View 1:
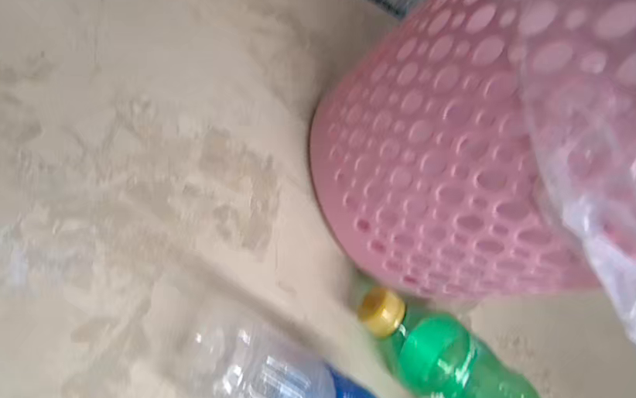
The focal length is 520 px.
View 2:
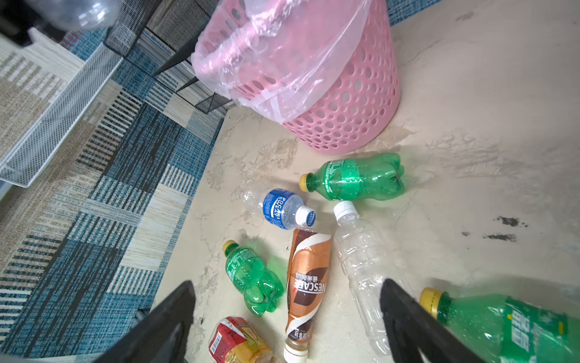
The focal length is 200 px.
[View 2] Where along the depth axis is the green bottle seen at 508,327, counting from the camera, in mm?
approx. 155 mm

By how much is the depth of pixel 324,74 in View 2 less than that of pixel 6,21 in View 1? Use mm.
78 mm

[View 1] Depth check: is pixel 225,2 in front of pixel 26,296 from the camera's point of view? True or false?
false

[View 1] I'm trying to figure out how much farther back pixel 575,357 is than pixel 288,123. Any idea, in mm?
approx. 159 mm

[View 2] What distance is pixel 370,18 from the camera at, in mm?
approx. 229 mm

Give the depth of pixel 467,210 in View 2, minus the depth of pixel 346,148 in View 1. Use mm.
-153 mm

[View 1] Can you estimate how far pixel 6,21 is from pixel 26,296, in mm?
approx. 166 mm

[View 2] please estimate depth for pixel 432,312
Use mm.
approx. 199 mm

